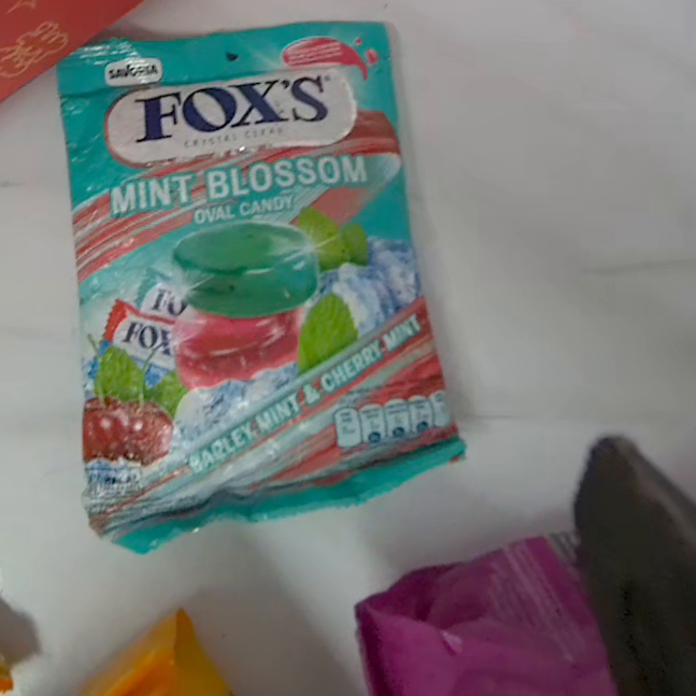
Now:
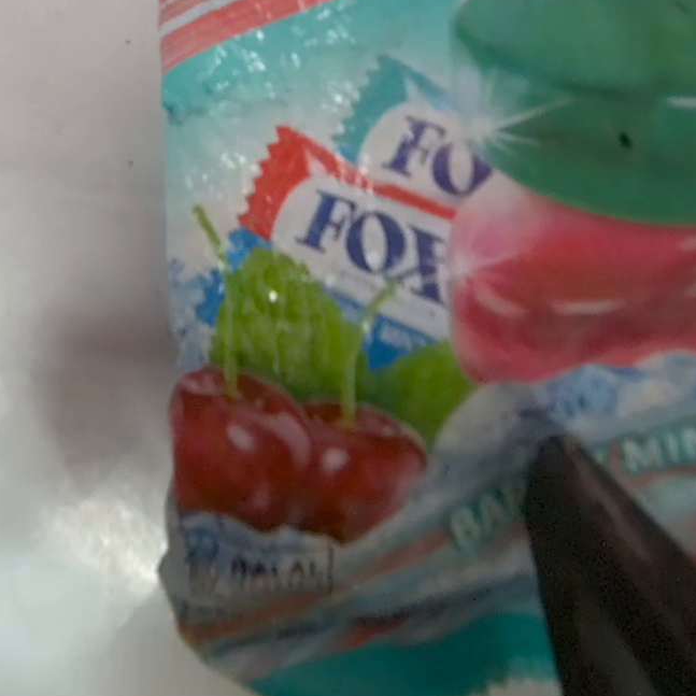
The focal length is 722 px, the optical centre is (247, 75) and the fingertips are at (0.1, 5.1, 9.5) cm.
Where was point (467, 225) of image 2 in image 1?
[178, 326]
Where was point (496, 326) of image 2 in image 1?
[191, 363]
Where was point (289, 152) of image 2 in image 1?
[119, 308]
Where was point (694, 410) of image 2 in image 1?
[277, 394]
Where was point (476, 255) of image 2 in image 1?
[182, 336]
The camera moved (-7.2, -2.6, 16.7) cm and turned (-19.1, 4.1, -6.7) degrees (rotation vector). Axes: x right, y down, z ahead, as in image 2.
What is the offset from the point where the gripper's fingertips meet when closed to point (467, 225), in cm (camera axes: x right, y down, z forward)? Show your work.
In image 1: (178, 326)
Lens distortion: small
Without the rotation = (178, 326) rotated by (19.1, -4.1, 6.7) degrees = (116, 65)
Disparity in x = 116 - 467 = -351 px
Pixels from centre = 116 - 247 = -131 px
Depth = (focal length × move right - pixels from centre × move ahead) / disparity = (722 × (-7.2) - (-131) × 16.7) / (-351) = (-5198.4 - (-2187.7)) / (-351) = -3010.7 / (-351) = 8.6 cm
Right of the camera = (x - centre x) × depth / focal length = (467 - 247) × 8.6 / 722 = 2.6 cm
Down from the camera = (y - centre y) × depth / focal length = (225 - 75) × 8.6 / 722 = 1.8 cm
Offset = (right, down, depth) - fingertips = (2.6, 1.8, 8.6) - (0.1, 5.1, 9.5) = (2.5, -3.3, -0.9) cm
Between the fingers? no
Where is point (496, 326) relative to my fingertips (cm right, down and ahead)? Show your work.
In image 1: (191, 363)
Lens distortion: small
Without the rotation = (191, 363) rotated by (19.1, -4.1, 6.7) degrees = (126, 99)
Disparity in x = 126 - 496 = -370 px
Pixels from centre = 126 - 247 = -121 px
Depth = (focal length × move right - pixels from centre × move ahead) / disparity = (722 × (-7.2) - (-121) × 16.7) / (-370) = (-5198.4 - (-2020.7)) / (-370) = -3177.7 / (-370) = 8.6 cm
Right of the camera ≈ 3.0 cm
Down from the camera ≈ 2.8 cm
Offset = (right, down, depth) - fingertips = (3.0, 2.8, 8.6) - (0.1, 5.1, 9.5) = (2.9, -2.3, -0.9) cm
Between the fingers? no
